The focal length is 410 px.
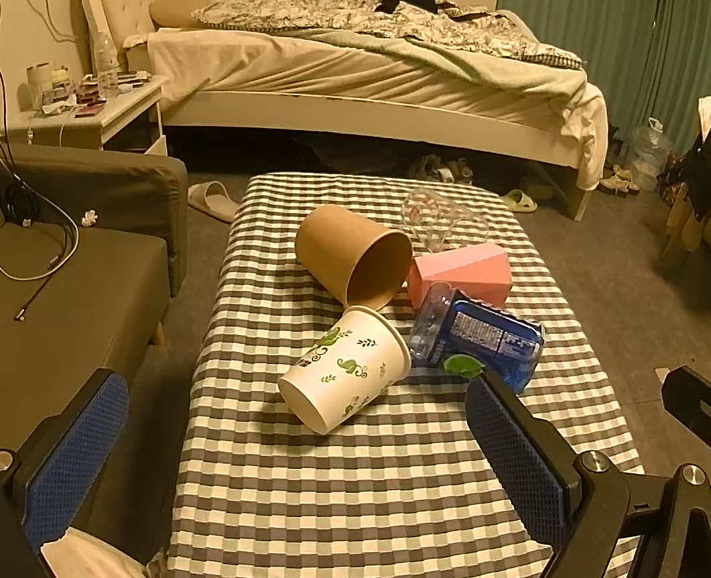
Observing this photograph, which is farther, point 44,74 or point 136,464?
point 44,74

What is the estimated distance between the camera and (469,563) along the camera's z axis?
231 mm

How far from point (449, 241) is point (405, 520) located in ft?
1.14

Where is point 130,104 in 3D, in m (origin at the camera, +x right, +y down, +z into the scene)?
(-0.617, -0.511, 0.940)

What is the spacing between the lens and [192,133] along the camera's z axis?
1.60 m

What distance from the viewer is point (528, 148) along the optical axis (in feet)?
4.80

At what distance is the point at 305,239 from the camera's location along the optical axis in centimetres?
38.9

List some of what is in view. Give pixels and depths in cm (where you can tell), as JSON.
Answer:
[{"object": "clear glass", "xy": [435, 214]}, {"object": "brown paper cup", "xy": [352, 255], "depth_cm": 34.6}, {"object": "checkered tabletop", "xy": [365, 521], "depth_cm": 25.0}, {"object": "pink box", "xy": [458, 273], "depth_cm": 38.3}, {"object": "white paper cup", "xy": [344, 378], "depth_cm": 27.5}, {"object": "blue-labelled plastic bottle", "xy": [479, 336], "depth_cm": 31.5}]

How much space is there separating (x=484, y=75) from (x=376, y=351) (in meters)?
1.34

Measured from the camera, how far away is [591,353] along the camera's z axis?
395mm

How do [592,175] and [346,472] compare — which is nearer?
[346,472]

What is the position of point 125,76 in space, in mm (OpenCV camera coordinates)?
(-710, -669, 1027)

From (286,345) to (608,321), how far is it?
1.27 meters

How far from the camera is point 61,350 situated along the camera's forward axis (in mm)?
525

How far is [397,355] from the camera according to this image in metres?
0.30

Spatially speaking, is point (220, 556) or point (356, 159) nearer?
point (220, 556)

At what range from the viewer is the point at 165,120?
133.0 cm

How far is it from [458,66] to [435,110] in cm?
18.4
